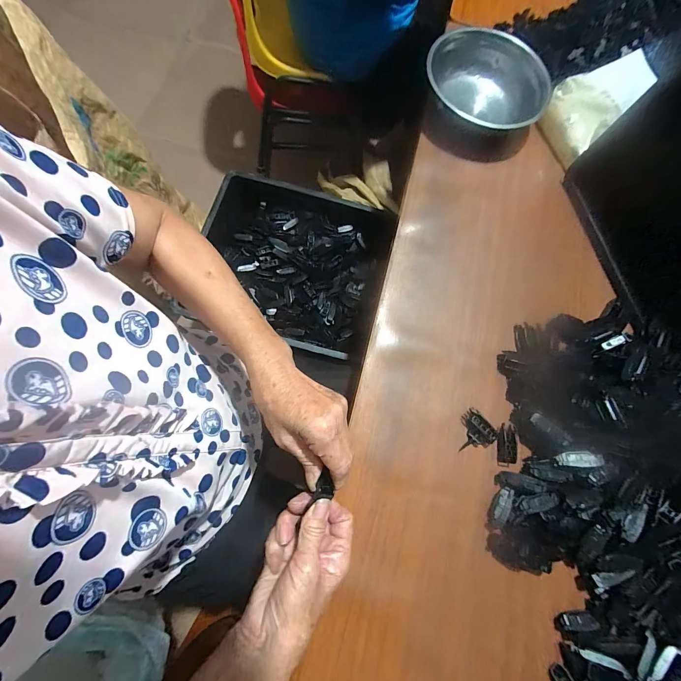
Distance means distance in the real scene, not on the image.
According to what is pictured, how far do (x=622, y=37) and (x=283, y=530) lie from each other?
1013 mm

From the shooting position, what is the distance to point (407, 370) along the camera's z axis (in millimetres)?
427

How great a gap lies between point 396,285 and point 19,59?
777 millimetres

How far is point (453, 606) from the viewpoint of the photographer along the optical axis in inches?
14.04

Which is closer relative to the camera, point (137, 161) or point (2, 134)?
point (2, 134)

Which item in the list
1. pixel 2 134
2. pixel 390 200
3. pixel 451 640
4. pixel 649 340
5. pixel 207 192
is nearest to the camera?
pixel 2 134

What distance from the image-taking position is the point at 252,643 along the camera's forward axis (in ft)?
0.768

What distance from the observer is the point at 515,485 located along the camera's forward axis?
1.245 ft

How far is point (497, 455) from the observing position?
0.407 meters

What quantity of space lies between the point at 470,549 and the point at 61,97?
827 mm

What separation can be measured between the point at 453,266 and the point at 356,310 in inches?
14.45

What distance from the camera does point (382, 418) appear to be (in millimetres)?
402

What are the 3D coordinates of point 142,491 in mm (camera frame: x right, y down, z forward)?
(-160, 122, 250)

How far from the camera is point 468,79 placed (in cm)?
57.8

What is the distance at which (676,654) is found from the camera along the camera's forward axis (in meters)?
0.339

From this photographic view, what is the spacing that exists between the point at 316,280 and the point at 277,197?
26.8cm

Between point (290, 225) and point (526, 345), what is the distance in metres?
0.668

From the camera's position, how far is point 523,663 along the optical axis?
1.148ft

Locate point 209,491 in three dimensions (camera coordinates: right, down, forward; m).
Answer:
(-0.143, 0.165, 0.337)

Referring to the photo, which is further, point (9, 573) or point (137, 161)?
point (137, 161)

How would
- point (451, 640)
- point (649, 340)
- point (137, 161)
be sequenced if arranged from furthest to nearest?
point (137, 161) → point (649, 340) → point (451, 640)

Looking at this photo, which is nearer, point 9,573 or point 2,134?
point 9,573

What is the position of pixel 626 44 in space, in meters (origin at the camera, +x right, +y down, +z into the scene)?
(0.550, -0.569, 0.593)
